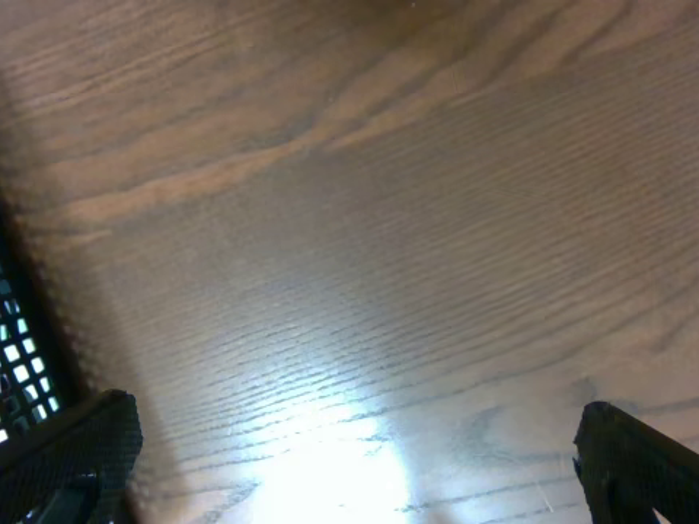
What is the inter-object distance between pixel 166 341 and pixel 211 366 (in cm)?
3.2

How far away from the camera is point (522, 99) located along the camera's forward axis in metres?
0.267

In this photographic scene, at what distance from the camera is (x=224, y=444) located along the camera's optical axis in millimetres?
301

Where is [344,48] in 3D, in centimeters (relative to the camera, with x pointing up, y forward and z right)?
(12.2, 26.8, -0.3)

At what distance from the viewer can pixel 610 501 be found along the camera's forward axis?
0.083 m

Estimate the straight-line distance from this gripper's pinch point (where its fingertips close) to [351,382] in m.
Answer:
0.201

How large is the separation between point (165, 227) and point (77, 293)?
0.070m

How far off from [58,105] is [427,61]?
218 millimetres

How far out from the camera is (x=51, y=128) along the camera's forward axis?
281 mm

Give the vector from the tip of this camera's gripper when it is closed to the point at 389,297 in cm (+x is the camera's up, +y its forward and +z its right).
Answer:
(1.3, 19.0, 2.4)

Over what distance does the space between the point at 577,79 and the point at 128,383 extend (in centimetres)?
32.5

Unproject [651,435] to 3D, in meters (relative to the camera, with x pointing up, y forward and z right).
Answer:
(-0.028, 0.075, 0.049)

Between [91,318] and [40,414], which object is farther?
[91,318]

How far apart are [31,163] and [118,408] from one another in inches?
10.17

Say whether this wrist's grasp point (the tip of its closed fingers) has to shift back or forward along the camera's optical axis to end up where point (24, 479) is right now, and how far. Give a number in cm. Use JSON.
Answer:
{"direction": "back", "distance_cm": 2.9}

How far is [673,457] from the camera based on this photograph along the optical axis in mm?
69

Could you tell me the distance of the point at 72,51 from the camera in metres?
0.275

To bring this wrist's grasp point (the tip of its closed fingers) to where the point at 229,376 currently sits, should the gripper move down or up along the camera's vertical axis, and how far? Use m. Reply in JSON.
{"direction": "down", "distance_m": 0.037}

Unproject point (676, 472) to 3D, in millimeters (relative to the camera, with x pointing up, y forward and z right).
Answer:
(-30, 66, 47)

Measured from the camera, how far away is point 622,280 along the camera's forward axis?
27.7 centimetres

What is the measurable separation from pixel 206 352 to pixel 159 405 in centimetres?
4.7

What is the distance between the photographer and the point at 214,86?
27.4cm

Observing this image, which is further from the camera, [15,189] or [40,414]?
[15,189]

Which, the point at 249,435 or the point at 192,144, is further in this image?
the point at 249,435

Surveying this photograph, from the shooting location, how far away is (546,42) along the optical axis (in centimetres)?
26.2
